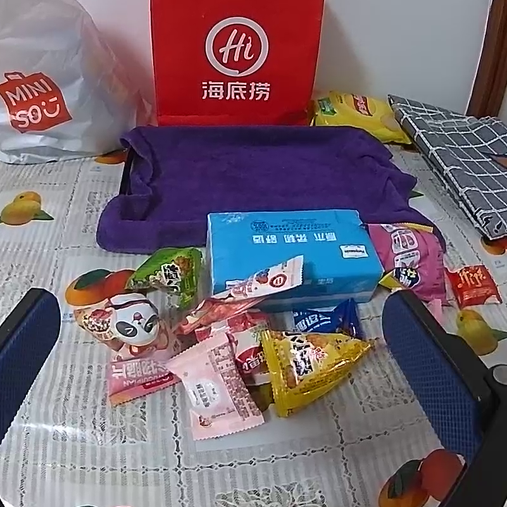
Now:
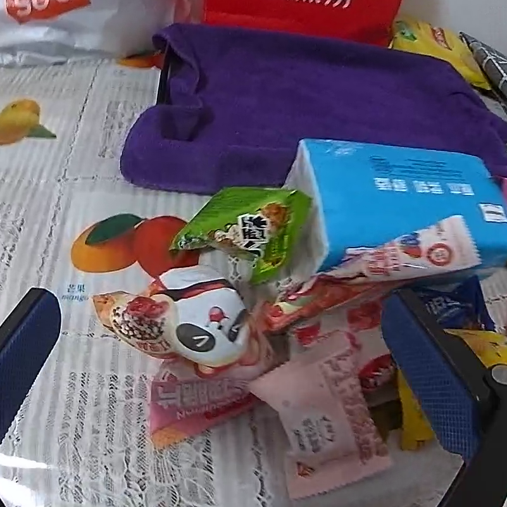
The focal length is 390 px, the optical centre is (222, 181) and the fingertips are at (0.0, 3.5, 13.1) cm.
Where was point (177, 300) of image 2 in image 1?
[117, 309]
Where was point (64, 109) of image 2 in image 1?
[58, 197]
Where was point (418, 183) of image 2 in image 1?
[287, 236]
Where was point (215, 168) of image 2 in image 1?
[156, 236]
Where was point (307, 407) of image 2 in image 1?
[199, 377]
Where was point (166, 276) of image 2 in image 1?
[115, 298]
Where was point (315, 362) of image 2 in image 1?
[205, 350]
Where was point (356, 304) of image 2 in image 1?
[233, 315]
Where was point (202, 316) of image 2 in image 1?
[129, 317]
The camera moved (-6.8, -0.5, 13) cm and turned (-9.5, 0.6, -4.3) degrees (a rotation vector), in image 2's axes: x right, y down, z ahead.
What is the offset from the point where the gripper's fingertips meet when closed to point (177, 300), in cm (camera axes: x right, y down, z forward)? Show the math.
Match in image 1: (117, 309)
Lens distortion: too large to triangulate
Estimated depth ≈ 15.3 cm
Right of the camera ≈ -1.8 cm
Down from the camera ≈ 4.9 cm
Offset = (right, down, depth) - fingertips = (-1.8, 4.9, 15.3) - (0.0, 3.5, 13.1) = (-1.8, 1.4, 2.2) cm
Between the fingers? no
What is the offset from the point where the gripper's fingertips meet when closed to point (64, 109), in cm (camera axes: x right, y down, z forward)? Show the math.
Match in image 1: (58, 197)
Lens distortion: too large to triangulate
Estimated depth ≈ 33.3 cm
Right of the camera ≈ -14.4 cm
Down from the camera ≈ -6.7 cm
Offset = (right, down, depth) - fingertips = (-14.4, -6.7, 33.3) - (0.0, 3.5, 13.1) = (-14.4, -10.2, 20.2) cm
Between the fingers? no
